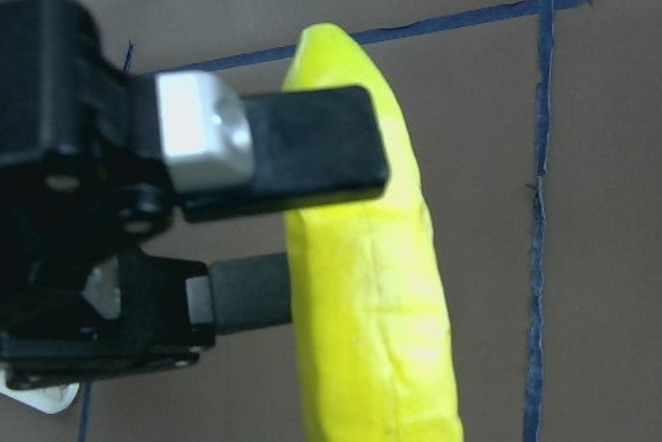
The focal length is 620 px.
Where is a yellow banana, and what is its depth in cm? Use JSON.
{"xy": [384, 433], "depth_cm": 12.5}
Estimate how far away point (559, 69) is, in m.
0.359
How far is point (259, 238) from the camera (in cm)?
47.0
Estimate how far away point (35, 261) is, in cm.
11.7
